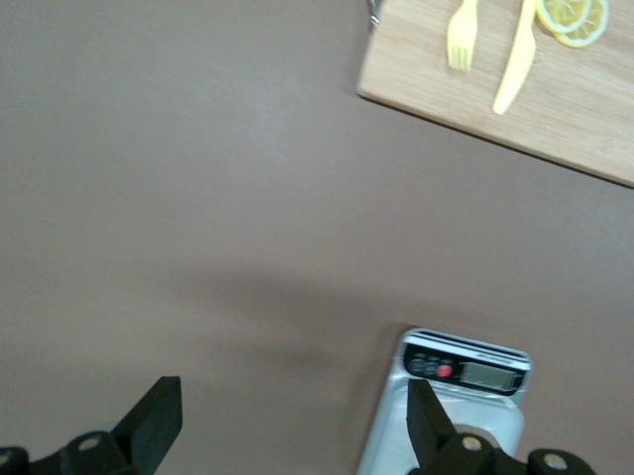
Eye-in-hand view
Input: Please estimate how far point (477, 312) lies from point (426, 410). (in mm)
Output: 310 millimetres
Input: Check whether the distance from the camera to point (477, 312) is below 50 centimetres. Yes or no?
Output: Yes
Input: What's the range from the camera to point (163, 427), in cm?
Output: 13.4 centimetres
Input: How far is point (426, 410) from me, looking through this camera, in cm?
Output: 12.3 centimetres
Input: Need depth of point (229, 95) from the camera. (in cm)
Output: 34.1 centimetres
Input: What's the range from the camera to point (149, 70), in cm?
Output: 33.0 centimetres
